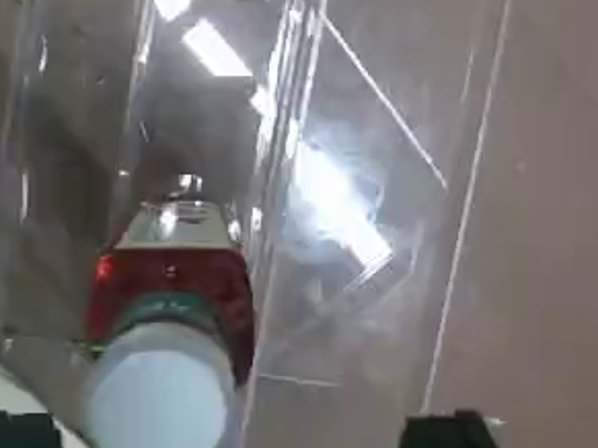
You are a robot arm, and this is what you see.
**Question:** Estimate the distance between the camera and the surface at (296, 60). Answer in a sentence.
**Answer:** The surface at (296, 60) sits about 47.7 cm away.

**Question:** I'm checking: the surface at (175, 245) further than 20 cm from the camera?
**Answer:** yes

**Question:** How far are the surface at (296, 60) and the surface at (568, 239) from each other? Tell me briefly.
**Answer:** Estimated: 20.9 cm.

**Question:** distance from camera to the surface at (358, 21)? Answer in a sentence.
**Answer:** I'd say 47.8 cm.

**Question:** Find the distance between the surface at (167, 89) and the camera. Tell me briefly.
**Answer:** Estimated at 47.1 cm.

**Question:** distance between the surface at (514, 241) and the surface at (167, 89)? Tell me briefly.
**Answer:** approx 23.8 cm

**Question:** Tell me how far into the scene the surface at (146, 414) sits, measured from the camera. Answer in a sentence.
**Answer:** I'd say 21.6 cm.

**Question:** How much is the distance from the surface at (358, 21) to the surface at (175, 245)? Tell me briefly.
**Answer:** Roughly 24.6 cm in a straight line.

